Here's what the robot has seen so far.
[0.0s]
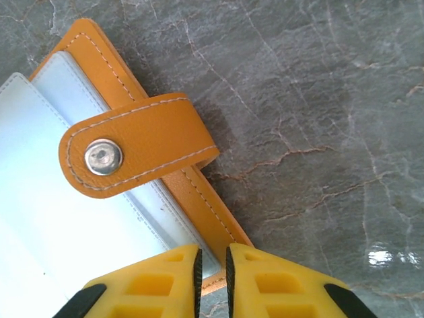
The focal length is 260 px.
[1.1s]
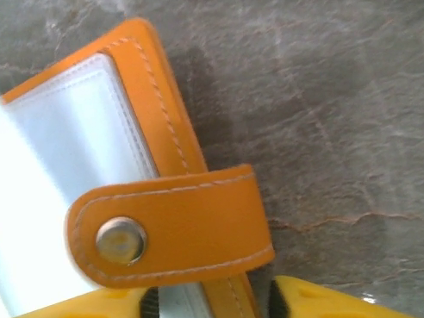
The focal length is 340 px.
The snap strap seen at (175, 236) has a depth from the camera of 2.7 inches.
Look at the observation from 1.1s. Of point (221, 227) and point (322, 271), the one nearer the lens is point (221, 227).
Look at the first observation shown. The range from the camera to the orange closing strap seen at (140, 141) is 2.8 inches.
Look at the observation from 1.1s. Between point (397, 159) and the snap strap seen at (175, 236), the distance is 2.5 inches.
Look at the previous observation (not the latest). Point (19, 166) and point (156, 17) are 3.0 inches apart.
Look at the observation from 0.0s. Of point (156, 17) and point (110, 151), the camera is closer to point (110, 151).
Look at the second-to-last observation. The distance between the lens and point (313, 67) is 3.2 inches.
